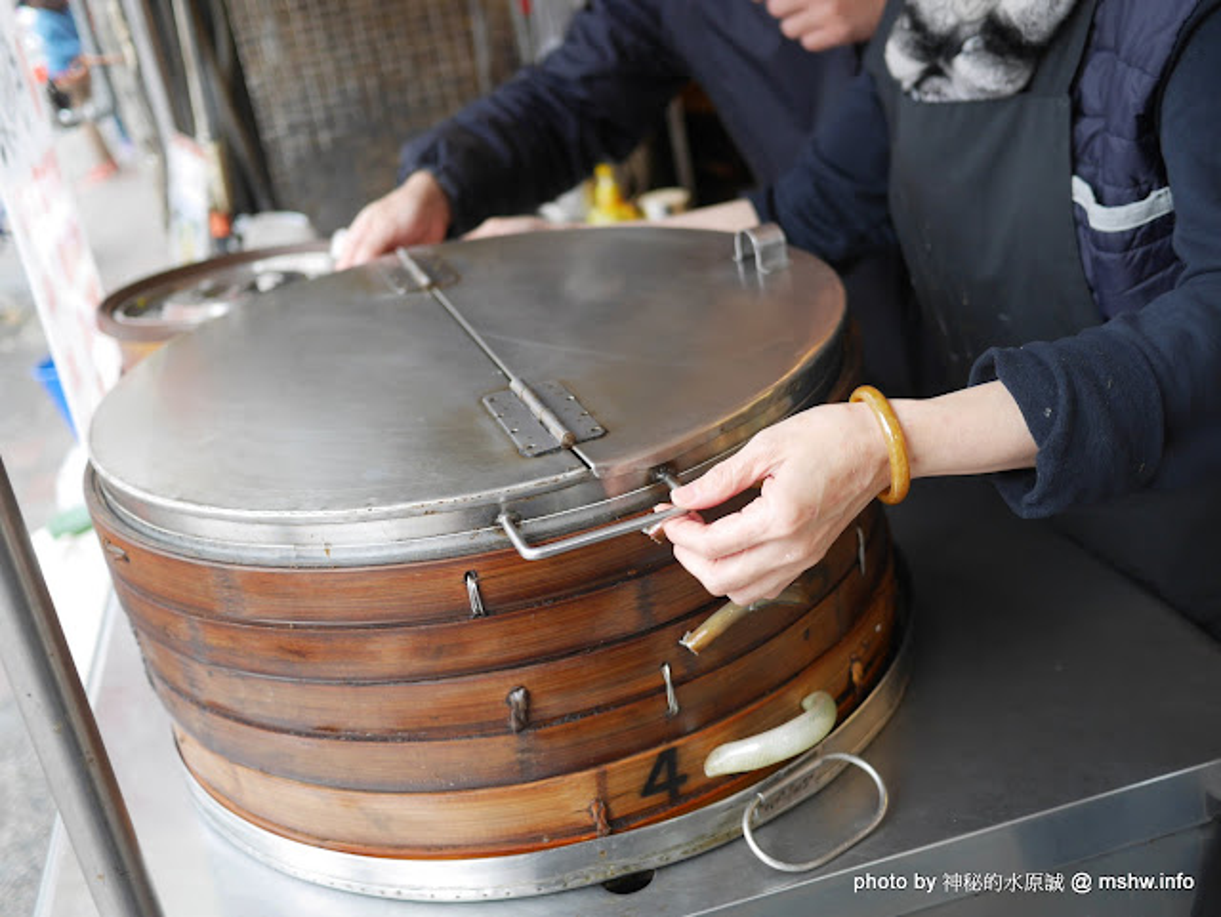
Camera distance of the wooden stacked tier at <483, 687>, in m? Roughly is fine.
1.06 m.
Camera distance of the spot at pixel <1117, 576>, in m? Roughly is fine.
1.39 m.
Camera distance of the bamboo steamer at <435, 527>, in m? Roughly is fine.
1.03 m.
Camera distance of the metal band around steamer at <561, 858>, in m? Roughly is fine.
1.12 m.
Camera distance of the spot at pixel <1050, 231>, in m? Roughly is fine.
1.28 m.
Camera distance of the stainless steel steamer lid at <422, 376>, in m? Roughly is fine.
1.22 m.
